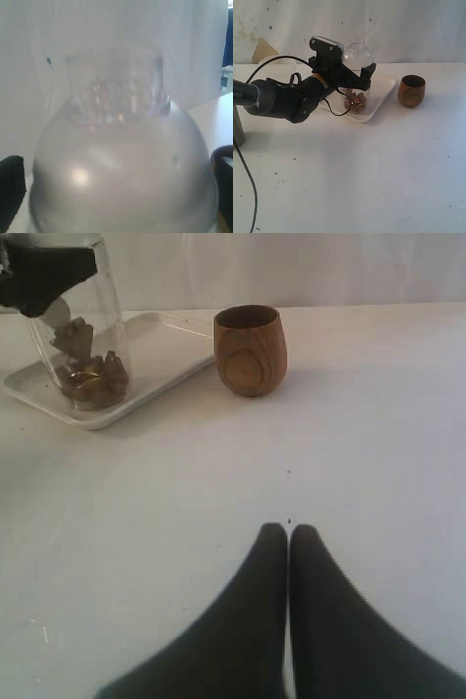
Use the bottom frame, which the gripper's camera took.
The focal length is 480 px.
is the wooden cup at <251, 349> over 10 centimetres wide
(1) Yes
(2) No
(2) No
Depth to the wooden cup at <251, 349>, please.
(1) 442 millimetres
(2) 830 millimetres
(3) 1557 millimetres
(1) 442 millimetres
